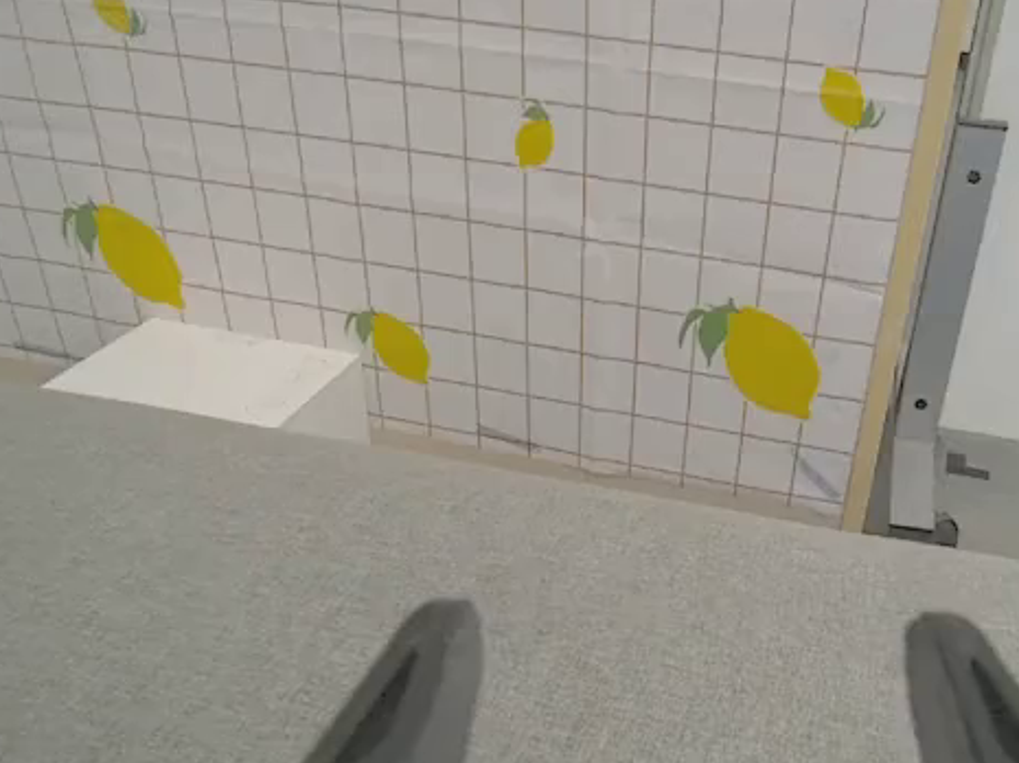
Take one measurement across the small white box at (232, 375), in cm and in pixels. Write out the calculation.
Physical size ≈ 24.6 cm
Edges: (97, 352), (362, 399)
Size in pixels = √((362 - 97)² + (399 - 352)²) = 269 px
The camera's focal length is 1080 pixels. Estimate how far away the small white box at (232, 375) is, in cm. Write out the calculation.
Distance from the camera = focal length · physical size / size in pixels = 1080 · 24.6 / 269 = 98.8 cm
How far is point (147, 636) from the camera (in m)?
0.33
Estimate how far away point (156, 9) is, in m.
0.87
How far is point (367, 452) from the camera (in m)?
0.45
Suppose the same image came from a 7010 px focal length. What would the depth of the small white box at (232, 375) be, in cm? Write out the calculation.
Distance from the camera = focal length · physical size / size in pixels = 7010 · 24.6 / 269 = 641.1 cm
